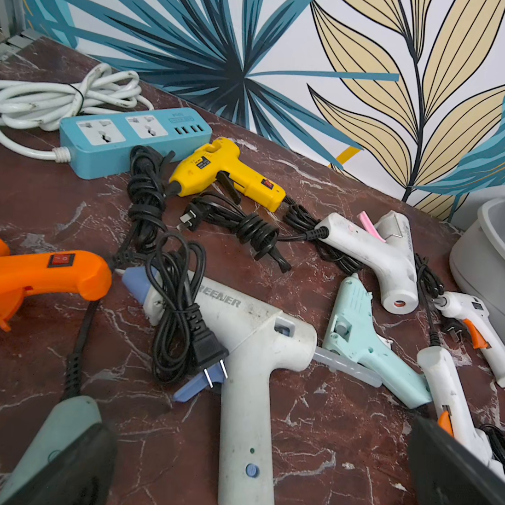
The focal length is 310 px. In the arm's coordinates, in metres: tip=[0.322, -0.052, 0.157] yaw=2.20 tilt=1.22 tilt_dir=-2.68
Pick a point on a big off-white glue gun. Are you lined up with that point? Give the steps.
Big off-white glue gun: pixel (270, 339)
Spot straight below the gripper: (163, 491)
Error right in the picture: about 0.057 m
Error up in the picture: about 0.091 m
Picture right, in the arm's axes = (cos(yaw), sin(yaw)) = (cos(2.20), sin(2.20)) = (-0.589, 0.808)
Picture up, in the arm's axes = (-sin(yaw), cos(yaw)) = (-0.808, -0.589)
Move = error right * picture right + error up * picture up = 0.057 * (-0.589, 0.808) + 0.091 * (-0.808, -0.589) = (-0.107, -0.008) m
Goal = tip + move = (0.322, -0.052) + (-0.107, -0.008) = (0.215, -0.060) m
Length of the move = sqrt((-0.107)^2 + (-0.008)^2) = 0.107 m
Lined up (within 0.02 m)? 0.107 >= 0.02, so no
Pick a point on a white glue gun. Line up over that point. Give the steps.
White glue gun: pixel (463, 307)
Spot straight below the gripper: (163, 491)
Error right in the picture: about 0.321 m
Error up in the picture: about 0.187 m
Picture right, in the arm's axes = (cos(yaw), sin(yaw)) = (cos(2.20), sin(2.20)) = (-0.589, 0.808)
Picture up, in the arm's axes = (-sin(yaw), cos(yaw)) = (-0.808, -0.589)
Move = error right * picture right + error up * picture up = 0.321 * (-0.589, 0.808) + 0.187 * (-0.808, -0.589) = (-0.340, 0.149) m
Goal = tip + move = (0.322, -0.052) + (-0.340, 0.149) = (-0.018, 0.097) m
Length of the move = sqrt((-0.340)^2 + 0.149^2) = 0.371 m
Already lined up (within 0.02 m)? 0.371 >= 0.02, so no
